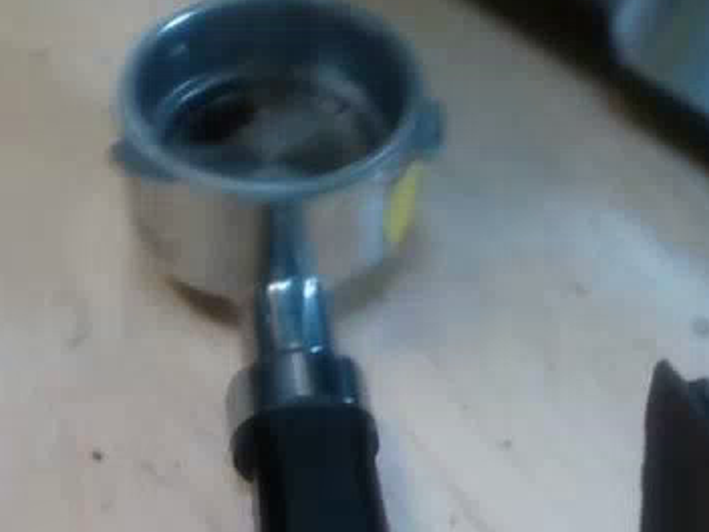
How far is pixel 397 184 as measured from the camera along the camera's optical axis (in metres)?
0.227

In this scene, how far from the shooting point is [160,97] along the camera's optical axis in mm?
244

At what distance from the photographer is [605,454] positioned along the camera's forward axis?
23.9 cm

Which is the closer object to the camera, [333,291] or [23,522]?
[23,522]

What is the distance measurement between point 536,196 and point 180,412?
96mm

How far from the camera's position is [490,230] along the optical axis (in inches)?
10.60

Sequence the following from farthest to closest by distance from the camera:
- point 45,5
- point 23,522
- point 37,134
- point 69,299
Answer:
point 45,5 > point 37,134 > point 69,299 > point 23,522

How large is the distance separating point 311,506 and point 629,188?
12.4cm

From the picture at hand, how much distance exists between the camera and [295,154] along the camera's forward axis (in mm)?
251

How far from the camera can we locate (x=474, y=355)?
249 millimetres

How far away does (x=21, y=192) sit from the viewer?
25.9cm

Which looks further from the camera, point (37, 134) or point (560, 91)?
point (560, 91)

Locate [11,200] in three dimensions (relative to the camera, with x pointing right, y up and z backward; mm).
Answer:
(-73, 14, -258)

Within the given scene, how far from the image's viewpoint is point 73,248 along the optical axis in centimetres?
25.2

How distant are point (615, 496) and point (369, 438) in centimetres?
5.4

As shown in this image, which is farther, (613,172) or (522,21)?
(522,21)

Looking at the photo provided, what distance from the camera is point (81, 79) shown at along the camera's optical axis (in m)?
0.281

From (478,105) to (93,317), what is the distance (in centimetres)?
10.6

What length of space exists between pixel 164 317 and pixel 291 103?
52 millimetres

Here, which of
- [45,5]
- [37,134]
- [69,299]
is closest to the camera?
[69,299]

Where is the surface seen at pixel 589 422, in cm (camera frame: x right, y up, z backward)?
(4.6, -3.0, -24.3)

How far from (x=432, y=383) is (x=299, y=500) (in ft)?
0.181

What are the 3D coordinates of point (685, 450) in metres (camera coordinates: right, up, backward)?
(0.028, -0.016, -0.106)
